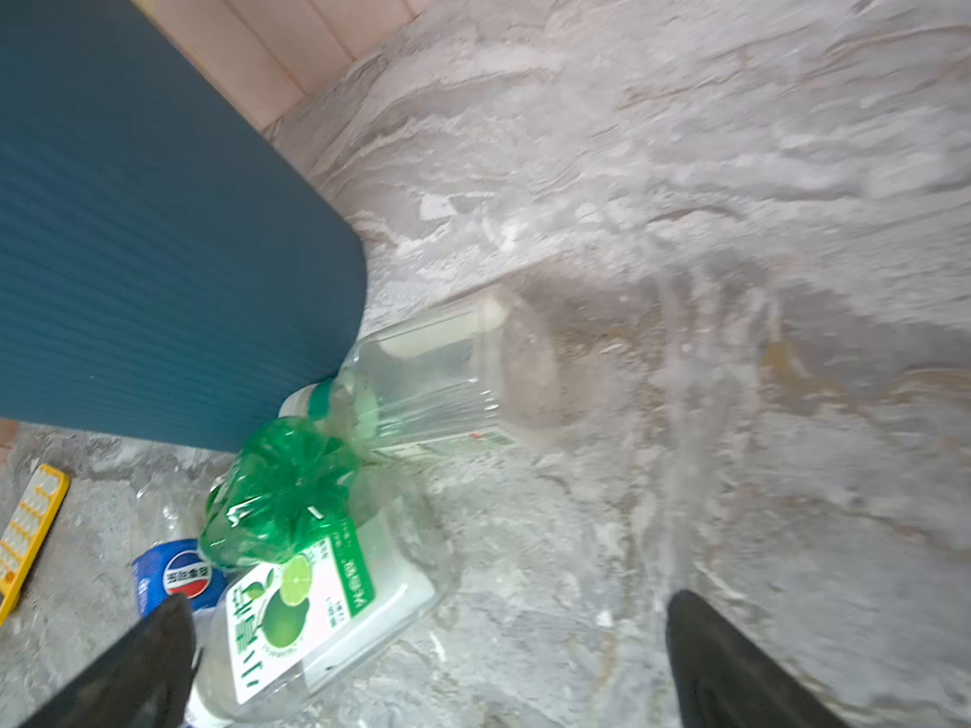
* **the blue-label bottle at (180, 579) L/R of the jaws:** left
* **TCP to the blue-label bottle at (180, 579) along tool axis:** 5.4 inches
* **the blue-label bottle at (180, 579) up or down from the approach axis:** down
